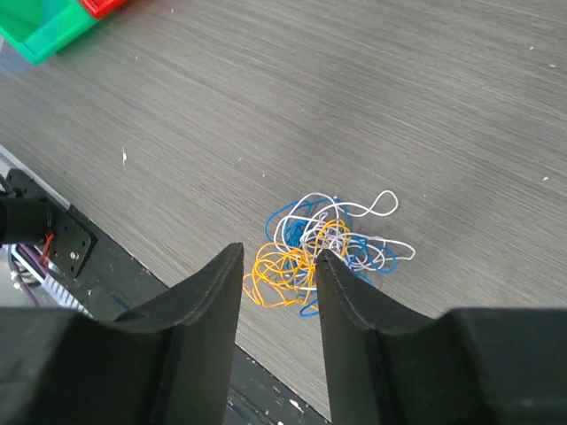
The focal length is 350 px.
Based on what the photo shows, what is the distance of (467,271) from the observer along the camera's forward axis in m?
0.29

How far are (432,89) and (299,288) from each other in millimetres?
222

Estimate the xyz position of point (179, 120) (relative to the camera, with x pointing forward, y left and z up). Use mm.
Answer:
(410, 125, 108)

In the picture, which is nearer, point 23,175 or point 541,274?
point 541,274

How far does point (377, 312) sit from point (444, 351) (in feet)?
0.13

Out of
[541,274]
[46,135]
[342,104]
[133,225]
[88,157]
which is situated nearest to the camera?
[541,274]

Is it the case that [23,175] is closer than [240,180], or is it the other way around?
[240,180]

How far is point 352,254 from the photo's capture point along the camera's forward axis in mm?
324

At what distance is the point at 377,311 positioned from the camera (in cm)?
8.0

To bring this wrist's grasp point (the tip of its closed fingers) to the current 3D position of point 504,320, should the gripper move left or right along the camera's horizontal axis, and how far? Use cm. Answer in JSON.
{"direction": "right", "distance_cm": 2.5}

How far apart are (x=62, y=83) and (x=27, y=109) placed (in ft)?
0.26

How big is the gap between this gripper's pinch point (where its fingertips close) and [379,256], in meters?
0.20

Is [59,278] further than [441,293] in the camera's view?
Yes

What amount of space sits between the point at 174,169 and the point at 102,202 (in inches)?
4.79

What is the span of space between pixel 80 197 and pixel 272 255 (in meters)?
0.29

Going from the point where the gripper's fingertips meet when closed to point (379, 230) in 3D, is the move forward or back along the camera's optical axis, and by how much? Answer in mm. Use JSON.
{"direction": "forward", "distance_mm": 173}

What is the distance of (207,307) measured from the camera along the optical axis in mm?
86

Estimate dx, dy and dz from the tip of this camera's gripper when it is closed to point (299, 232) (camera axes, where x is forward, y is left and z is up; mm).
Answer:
(178, -16, -1)

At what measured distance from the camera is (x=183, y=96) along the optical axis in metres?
0.41

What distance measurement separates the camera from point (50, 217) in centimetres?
46.8

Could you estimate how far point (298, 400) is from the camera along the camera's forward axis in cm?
34.9

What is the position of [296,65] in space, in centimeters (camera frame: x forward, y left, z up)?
(35.6, -1.2, 15.1)

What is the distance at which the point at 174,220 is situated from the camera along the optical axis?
0.41 metres

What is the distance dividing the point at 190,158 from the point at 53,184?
0.24m

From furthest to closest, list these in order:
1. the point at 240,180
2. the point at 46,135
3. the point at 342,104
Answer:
the point at 46,135, the point at 240,180, the point at 342,104

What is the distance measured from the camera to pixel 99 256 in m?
0.45

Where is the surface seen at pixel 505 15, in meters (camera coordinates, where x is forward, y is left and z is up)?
(0.288, -0.185, 0.165)
